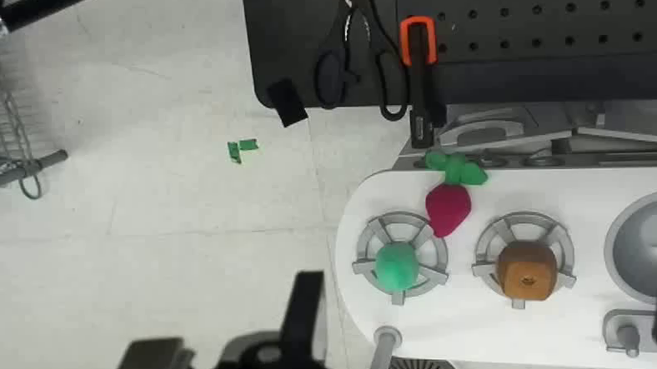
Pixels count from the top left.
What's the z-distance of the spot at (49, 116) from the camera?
Around 161.7 centimetres.
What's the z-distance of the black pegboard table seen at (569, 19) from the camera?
Around 72.9 centimetres.
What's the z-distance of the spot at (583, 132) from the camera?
Around 83.9 centimetres.
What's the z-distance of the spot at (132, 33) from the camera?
Around 147.4 centimetres.
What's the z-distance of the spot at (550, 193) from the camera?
Around 79.9 centimetres.
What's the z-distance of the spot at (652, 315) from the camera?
Around 80.3 centimetres.
